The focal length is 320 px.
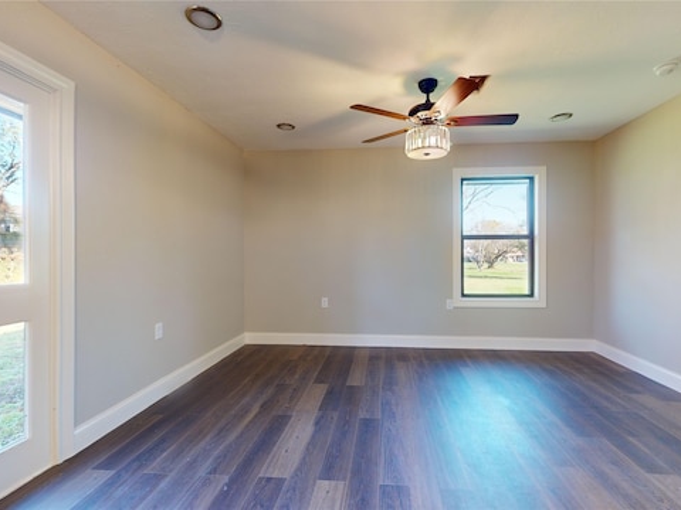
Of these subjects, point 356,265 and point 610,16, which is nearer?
point 610,16

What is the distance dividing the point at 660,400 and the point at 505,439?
1488 mm

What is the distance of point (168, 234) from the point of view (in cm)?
261

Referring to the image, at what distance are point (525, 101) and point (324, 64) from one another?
5.49 feet

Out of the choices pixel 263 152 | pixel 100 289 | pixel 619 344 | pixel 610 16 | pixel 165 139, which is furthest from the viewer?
pixel 263 152

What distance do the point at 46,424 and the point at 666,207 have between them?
449 centimetres

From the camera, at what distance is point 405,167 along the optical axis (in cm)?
371

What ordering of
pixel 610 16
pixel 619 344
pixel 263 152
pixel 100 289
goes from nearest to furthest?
pixel 610 16
pixel 100 289
pixel 619 344
pixel 263 152

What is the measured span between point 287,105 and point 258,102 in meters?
0.23

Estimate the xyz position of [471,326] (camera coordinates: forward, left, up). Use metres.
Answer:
(3.62, -1.54, -0.83)

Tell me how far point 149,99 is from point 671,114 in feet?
13.4

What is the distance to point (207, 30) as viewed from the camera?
1.80m

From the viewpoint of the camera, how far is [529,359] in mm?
3217

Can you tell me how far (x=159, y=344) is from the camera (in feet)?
8.26

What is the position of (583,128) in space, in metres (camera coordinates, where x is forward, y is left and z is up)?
(3.05, -2.44, 1.27)

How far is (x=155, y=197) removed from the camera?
246cm

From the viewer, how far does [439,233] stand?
3664 mm

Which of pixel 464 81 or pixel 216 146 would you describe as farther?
pixel 216 146

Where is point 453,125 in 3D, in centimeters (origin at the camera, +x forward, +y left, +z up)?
(222, -81, 92)

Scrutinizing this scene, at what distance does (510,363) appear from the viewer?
3.10m

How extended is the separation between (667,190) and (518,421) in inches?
90.8

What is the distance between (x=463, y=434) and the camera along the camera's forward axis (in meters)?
1.92

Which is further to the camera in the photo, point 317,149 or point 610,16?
point 317,149
